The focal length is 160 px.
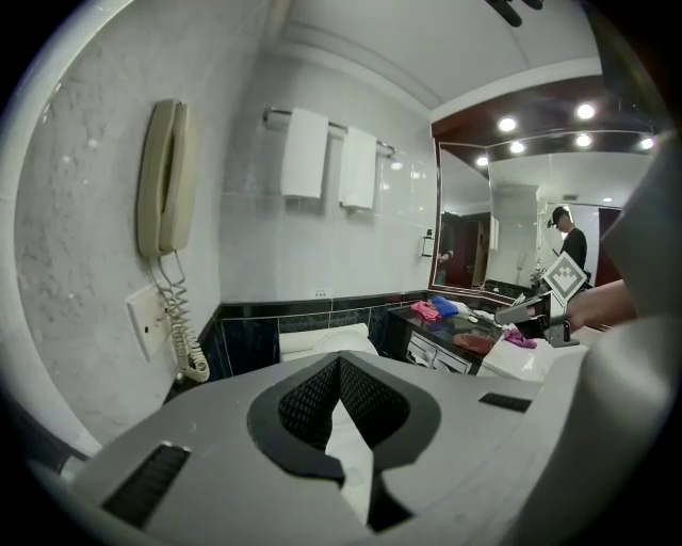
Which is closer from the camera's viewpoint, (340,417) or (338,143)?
(340,417)

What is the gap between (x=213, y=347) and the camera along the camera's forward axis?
0.404 metres

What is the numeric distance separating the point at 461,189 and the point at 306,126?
1037 millimetres

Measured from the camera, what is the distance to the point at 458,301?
0.920m

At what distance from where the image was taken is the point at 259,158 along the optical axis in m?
0.492

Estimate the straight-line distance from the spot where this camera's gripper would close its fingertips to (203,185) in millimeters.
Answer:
493

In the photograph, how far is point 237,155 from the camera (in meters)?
0.455

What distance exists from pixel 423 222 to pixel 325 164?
66.0 centimetres

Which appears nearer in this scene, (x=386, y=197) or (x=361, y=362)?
(x=361, y=362)

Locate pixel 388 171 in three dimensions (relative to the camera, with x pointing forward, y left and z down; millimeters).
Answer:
(732, -259, -511)

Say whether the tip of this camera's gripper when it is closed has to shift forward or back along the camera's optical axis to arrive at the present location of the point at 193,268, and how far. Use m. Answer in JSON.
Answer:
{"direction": "forward", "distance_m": 0.200}

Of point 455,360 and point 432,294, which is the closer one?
point 455,360

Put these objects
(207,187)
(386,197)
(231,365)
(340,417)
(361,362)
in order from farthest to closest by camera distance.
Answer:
1. (386,197)
2. (231,365)
3. (340,417)
4. (207,187)
5. (361,362)

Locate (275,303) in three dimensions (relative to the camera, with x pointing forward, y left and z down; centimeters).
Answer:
(61.4, 25.0, 13.2)

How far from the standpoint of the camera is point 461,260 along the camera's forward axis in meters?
0.927

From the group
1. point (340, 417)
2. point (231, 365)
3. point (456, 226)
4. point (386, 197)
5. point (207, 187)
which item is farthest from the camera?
point (456, 226)

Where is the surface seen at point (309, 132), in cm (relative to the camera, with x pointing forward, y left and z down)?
(47.1, 10.2, -49.6)

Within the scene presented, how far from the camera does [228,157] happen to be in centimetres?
44.4

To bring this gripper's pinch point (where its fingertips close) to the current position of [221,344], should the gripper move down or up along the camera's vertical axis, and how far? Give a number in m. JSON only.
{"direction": "down", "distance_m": 0.225}

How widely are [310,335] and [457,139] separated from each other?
1.519 m

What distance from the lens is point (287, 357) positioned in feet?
1.936

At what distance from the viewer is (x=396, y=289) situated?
88.3 centimetres

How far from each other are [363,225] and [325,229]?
0.621 ft

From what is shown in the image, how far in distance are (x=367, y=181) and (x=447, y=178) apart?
0.746m

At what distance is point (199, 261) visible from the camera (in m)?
0.349

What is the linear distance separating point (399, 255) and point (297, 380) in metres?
0.862

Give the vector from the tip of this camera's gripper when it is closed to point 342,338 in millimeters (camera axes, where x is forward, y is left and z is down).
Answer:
(432, -8, 187)
